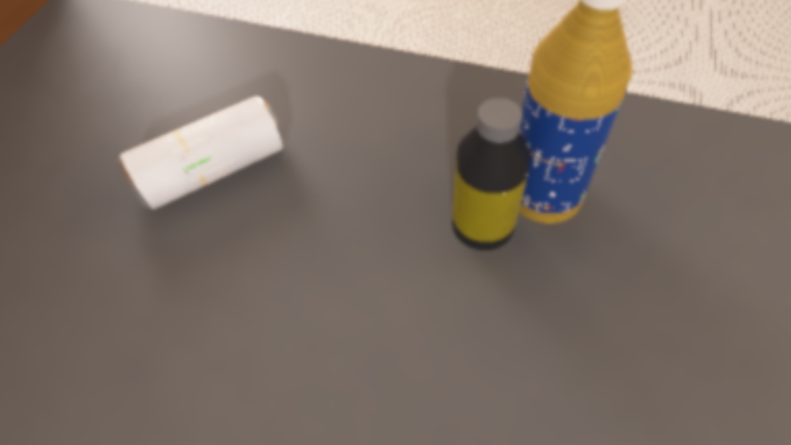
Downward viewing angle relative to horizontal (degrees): 55
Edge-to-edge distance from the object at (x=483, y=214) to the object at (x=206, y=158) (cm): 16.9
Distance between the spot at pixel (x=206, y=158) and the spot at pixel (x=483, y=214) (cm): 24.3
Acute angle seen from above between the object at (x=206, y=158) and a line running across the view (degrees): 33
